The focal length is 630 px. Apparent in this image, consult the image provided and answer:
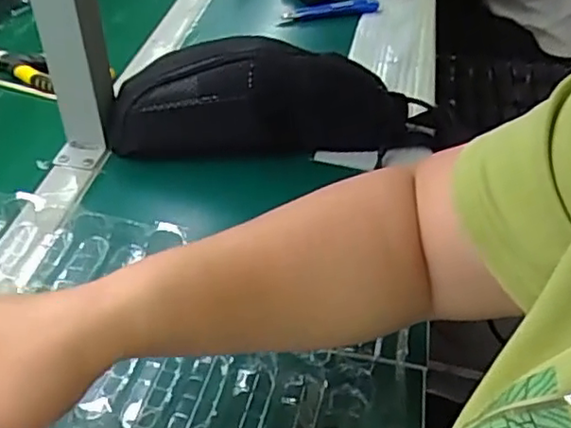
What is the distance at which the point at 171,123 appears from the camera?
1.838ft

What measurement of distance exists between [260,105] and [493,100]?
0.555 metres

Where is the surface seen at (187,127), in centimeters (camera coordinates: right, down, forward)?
(-8.8, -7.8, 56.2)

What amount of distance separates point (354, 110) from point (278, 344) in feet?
0.912

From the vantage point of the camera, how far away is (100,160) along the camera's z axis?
57.5 centimetres

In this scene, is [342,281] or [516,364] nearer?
[516,364]

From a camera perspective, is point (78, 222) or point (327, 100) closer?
point (78, 222)

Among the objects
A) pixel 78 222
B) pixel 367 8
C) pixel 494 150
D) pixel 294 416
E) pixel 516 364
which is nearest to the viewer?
pixel 516 364

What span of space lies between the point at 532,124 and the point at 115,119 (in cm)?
37.8

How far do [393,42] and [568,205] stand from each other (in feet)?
1.623

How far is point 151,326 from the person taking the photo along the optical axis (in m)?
0.319

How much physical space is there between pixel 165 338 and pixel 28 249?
214mm

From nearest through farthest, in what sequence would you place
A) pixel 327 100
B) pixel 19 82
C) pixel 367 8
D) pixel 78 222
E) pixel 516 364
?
pixel 516 364
pixel 78 222
pixel 327 100
pixel 19 82
pixel 367 8

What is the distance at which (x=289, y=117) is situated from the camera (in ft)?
1.841

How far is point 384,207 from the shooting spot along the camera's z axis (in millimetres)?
362

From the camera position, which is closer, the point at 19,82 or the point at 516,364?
the point at 516,364

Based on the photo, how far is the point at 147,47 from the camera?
73.1cm

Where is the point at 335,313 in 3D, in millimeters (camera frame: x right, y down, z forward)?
(28, 57, 365)

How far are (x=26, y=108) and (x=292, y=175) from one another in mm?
293

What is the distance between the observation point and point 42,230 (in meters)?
0.498

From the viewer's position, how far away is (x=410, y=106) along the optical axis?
24.37 inches

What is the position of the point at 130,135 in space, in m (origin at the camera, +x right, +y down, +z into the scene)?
(-0.139, -0.071, 0.563)

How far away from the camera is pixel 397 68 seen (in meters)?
0.699
